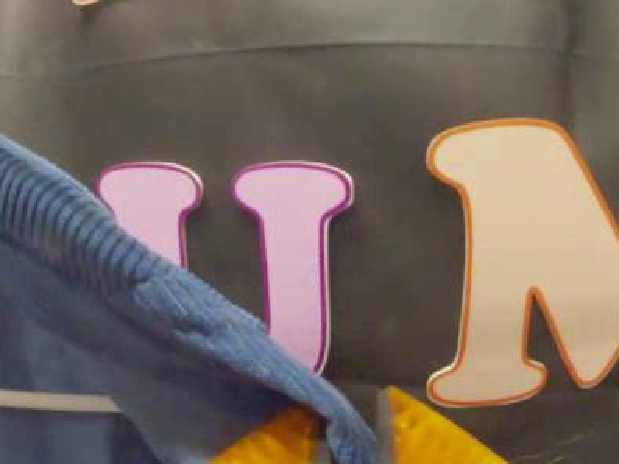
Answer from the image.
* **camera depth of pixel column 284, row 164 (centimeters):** 45.6
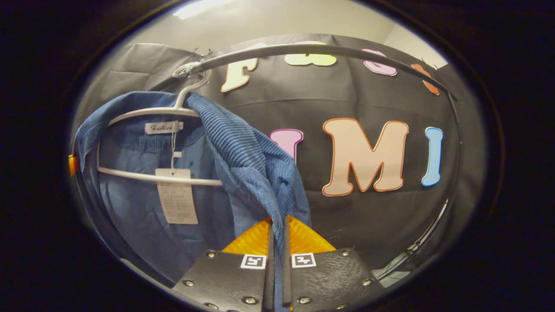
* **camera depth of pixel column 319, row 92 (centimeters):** 45.0
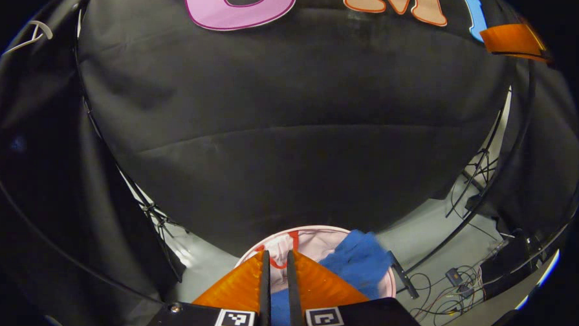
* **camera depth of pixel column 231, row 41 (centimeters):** 38.6
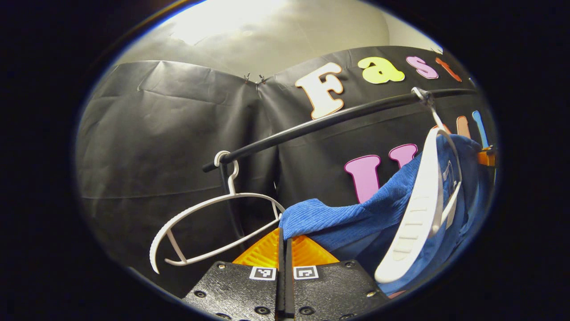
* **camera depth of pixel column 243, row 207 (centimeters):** 46.4
